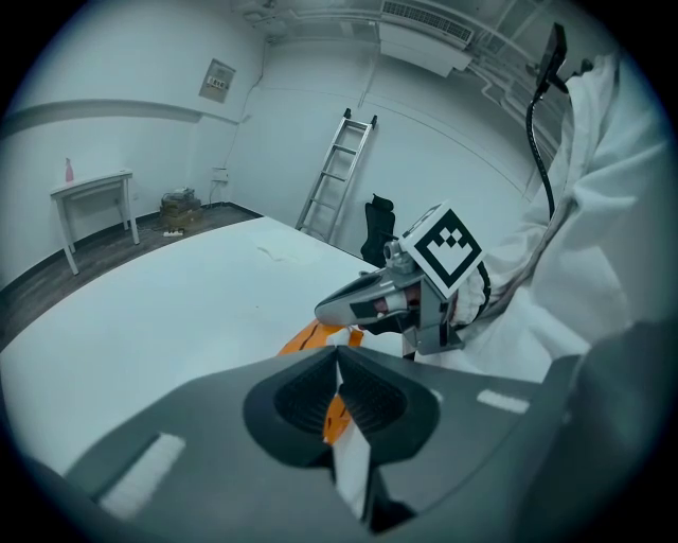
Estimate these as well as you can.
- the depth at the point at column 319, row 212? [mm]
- 2020 mm
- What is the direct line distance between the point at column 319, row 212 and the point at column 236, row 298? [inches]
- 76.5 in
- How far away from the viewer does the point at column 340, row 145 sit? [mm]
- 1485 mm
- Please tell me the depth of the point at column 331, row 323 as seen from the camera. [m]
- 0.182 m
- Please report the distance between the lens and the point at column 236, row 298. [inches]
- 10.2 in
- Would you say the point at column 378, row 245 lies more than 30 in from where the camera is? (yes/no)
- yes
